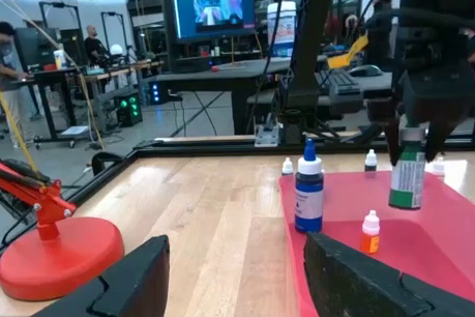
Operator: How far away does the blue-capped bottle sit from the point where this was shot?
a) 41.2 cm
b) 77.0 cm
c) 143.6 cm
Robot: a
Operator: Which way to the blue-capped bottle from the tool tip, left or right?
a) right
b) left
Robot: a
